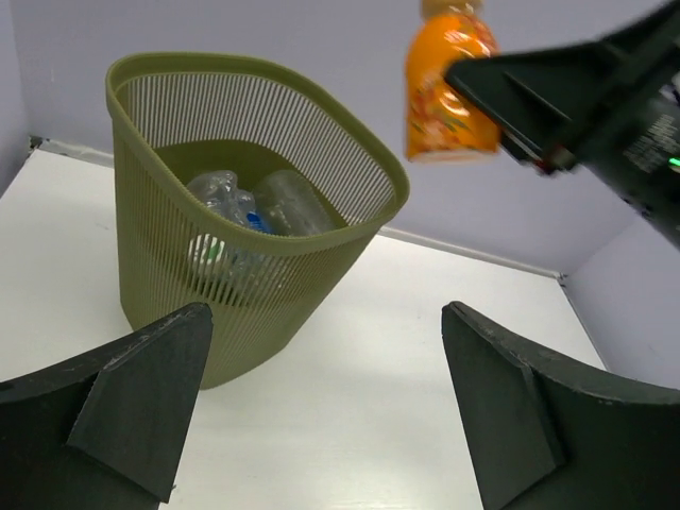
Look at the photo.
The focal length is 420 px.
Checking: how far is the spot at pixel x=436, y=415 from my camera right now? 60.8 centimetres, roughly.
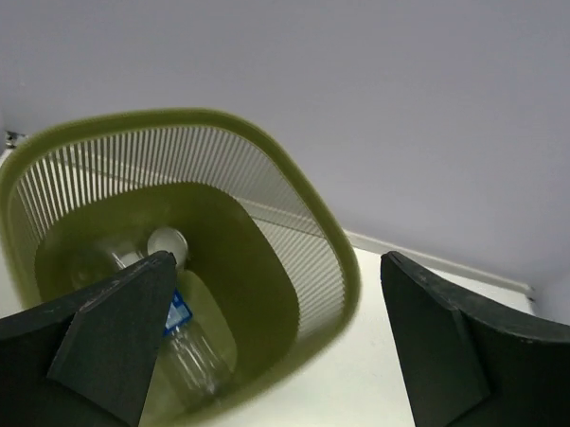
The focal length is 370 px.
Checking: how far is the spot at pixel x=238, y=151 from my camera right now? 39.8 centimetres, roughly.
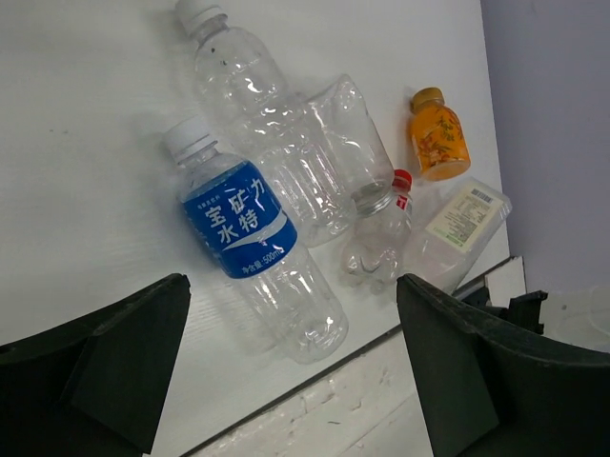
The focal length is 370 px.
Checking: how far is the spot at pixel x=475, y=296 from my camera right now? 62.5 centimetres, roughly.
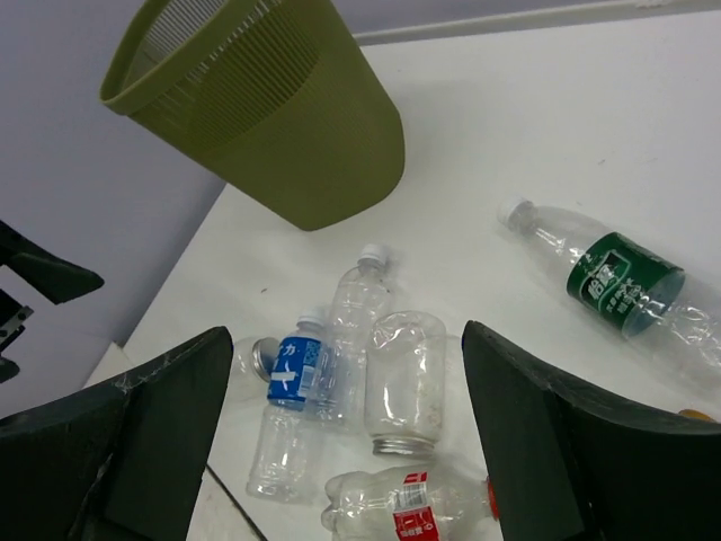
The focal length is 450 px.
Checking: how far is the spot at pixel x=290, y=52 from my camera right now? 41.5 centimetres, roughly.
